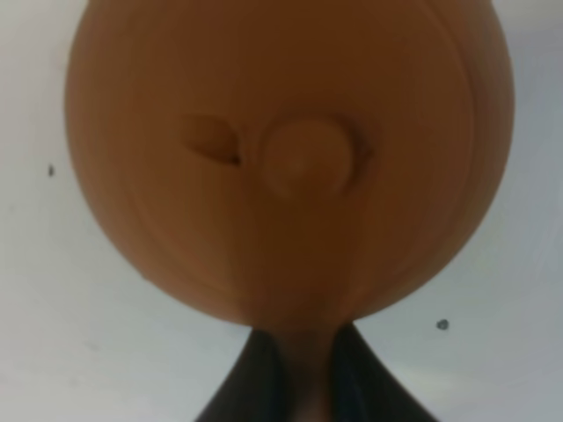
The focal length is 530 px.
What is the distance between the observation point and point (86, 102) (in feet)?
0.523

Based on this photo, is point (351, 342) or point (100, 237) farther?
point (100, 237)

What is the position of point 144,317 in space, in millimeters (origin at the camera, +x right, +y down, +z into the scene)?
(-49, 37, 192)

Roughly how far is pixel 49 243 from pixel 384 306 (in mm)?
118

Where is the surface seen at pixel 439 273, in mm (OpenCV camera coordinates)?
(60, 22, 199)

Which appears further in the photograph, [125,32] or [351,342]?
[125,32]

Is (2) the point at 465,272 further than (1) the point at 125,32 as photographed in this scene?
Yes

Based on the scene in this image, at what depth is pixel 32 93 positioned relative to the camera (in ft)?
0.528

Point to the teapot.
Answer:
(290, 149)

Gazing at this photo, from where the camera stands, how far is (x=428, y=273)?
0.187 meters

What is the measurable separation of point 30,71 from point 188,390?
0.412 ft

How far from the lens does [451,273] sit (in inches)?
7.87

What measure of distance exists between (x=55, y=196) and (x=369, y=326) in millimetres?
122

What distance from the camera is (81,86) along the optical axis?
6.24 inches

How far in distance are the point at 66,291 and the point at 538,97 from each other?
0.173 metres

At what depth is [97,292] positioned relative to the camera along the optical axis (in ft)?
0.611

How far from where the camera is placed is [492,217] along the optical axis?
19.3 cm

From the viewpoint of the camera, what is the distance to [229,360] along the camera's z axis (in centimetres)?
20.2
